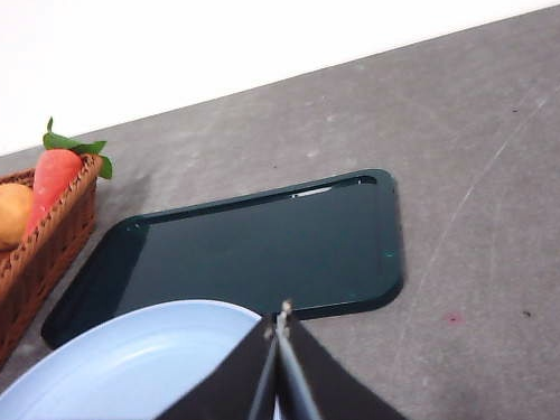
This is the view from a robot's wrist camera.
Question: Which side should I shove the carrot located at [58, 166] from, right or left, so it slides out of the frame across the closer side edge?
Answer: right

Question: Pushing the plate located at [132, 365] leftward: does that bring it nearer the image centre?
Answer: no

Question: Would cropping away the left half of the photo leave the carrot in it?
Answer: no

